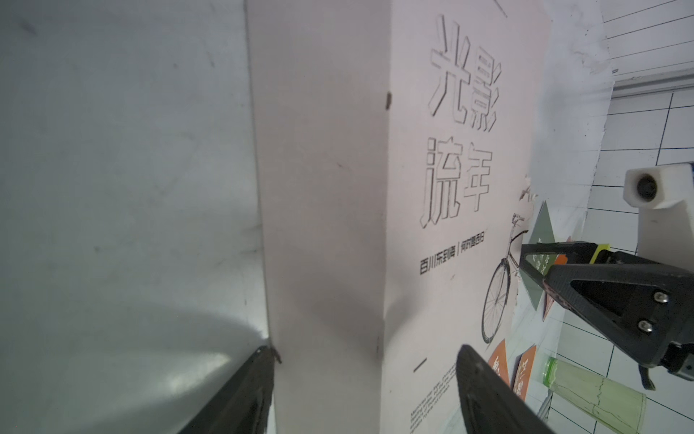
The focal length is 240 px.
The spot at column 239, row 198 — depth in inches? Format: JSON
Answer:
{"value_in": 3.3}
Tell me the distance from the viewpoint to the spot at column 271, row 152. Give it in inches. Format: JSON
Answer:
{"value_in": 3.3}
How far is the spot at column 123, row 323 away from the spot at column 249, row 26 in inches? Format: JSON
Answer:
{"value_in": 3.6}
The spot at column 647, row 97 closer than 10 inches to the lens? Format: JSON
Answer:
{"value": false}
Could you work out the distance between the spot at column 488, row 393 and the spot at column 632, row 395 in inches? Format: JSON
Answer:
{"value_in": 24.7}
